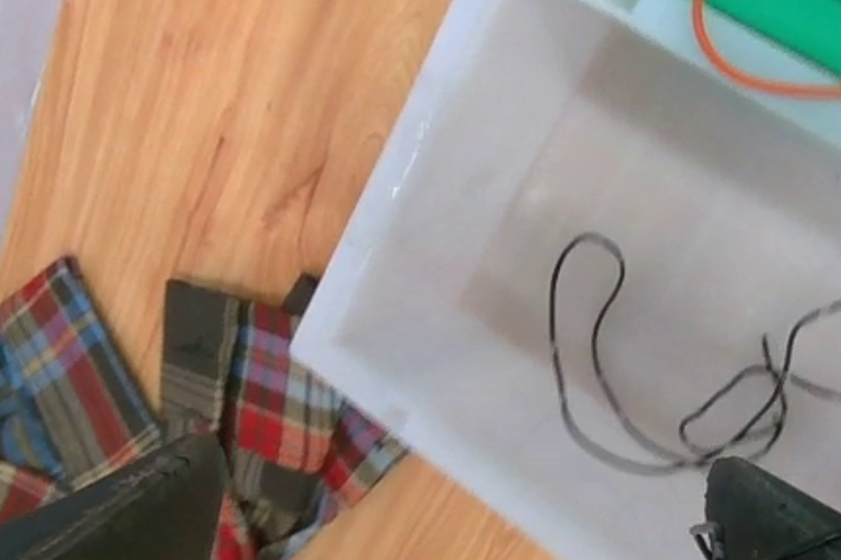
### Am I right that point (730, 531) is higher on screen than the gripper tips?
Nope.

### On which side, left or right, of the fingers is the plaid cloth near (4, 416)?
left

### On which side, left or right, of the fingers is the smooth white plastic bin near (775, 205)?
right

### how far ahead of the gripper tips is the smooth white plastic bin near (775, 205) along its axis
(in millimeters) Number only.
104

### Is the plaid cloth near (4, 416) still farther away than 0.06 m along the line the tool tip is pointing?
Yep.

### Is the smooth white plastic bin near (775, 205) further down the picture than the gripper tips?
Nope.

